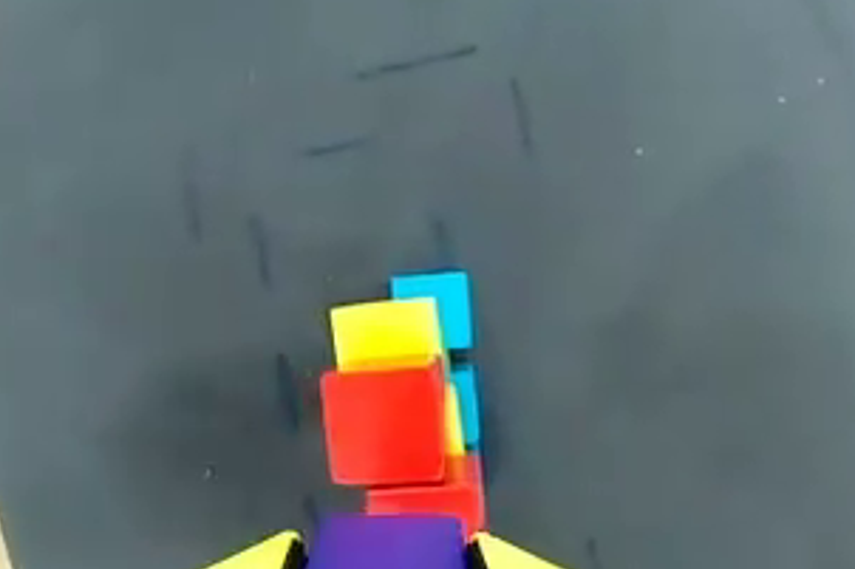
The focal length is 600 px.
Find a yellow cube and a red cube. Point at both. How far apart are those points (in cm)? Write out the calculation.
Yellow cube: at (394, 332), depth ≈ 18.0 cm
Red cube: at (383, 414), depth ≈ 15.0 cm
Difference across the image ≈ 2.0 cm
Depth difference = 18.0 - 15.0 = 3.0 cm
Distance = √(difference across the image² + depth difference²) = √(2.0² + 3.0²) = 3.6 cm
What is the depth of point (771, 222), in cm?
24.1
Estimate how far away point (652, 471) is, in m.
0.26
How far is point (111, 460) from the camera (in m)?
0.29
